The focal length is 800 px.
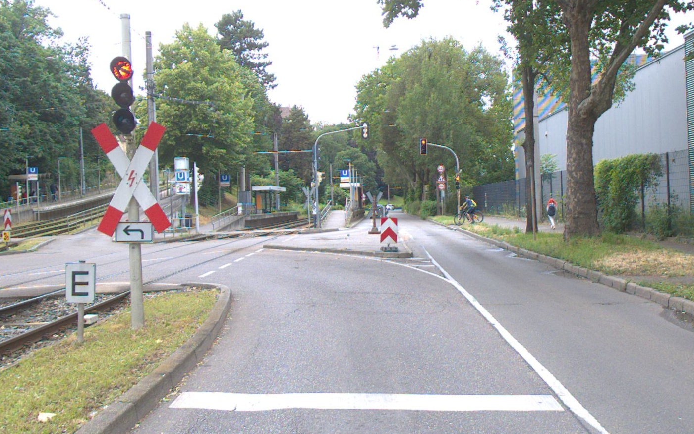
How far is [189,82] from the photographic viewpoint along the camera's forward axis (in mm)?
59952

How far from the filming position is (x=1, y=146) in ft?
233

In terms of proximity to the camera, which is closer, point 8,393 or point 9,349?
point 8,393

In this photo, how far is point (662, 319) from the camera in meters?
10.9

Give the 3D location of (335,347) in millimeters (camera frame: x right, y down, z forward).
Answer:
(-122, 1327, 8612)

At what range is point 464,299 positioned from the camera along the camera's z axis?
42.9 ft

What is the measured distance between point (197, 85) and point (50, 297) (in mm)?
46651

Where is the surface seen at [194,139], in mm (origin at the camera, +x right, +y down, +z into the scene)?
(-11463, -5598, 61141)

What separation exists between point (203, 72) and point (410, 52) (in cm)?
2397

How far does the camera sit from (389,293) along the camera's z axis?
46.0ft

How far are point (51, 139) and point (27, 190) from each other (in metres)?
5.20

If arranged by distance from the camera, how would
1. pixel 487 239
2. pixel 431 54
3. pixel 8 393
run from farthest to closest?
pixel 431 54 > pixel 487 239 > pixel 8 393

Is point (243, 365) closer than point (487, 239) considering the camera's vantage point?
Yes

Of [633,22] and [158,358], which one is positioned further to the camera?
[633,22]

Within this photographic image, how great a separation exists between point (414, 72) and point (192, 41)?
25.2 meters

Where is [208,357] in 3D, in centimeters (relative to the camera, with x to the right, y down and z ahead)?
(-135, 132, 801)

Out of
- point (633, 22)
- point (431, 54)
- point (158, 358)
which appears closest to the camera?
point (158, 358)

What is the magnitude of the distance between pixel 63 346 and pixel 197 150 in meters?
54.7

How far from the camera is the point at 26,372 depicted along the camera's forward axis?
24.6 ft

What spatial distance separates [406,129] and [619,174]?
40.8m

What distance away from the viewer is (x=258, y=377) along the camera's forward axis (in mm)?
7136

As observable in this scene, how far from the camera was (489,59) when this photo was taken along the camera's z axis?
246 ft

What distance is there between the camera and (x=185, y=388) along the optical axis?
6.76 metres
